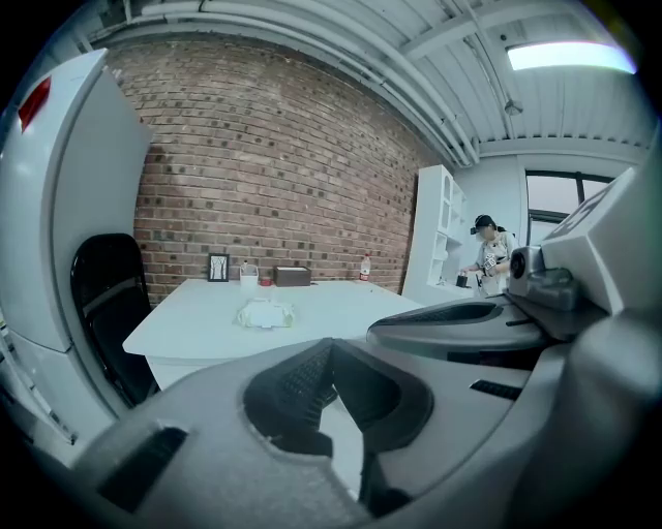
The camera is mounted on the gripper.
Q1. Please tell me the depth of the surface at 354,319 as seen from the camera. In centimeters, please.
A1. ~57.7 centimeters

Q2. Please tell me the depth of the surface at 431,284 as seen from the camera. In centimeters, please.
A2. ~127.8 centimeters

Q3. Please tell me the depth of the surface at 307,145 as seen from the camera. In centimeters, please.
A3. ~84.7 centimeters

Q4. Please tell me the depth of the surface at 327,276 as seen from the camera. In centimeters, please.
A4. ~109.4 centimeters

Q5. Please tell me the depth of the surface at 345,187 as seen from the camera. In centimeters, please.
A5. ~104.2 centimeters

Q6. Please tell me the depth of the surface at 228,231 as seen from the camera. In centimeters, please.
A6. ~73.5 centimeters

